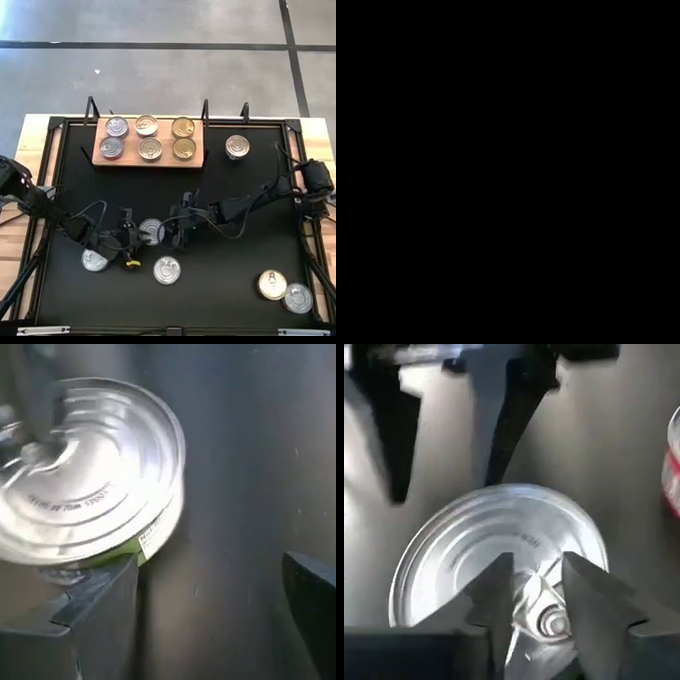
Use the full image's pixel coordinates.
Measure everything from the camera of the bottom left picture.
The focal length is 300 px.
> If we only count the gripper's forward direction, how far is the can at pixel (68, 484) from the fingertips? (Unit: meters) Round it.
About 0.02 meters.
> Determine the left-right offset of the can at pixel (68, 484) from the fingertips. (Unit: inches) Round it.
2 inches left.
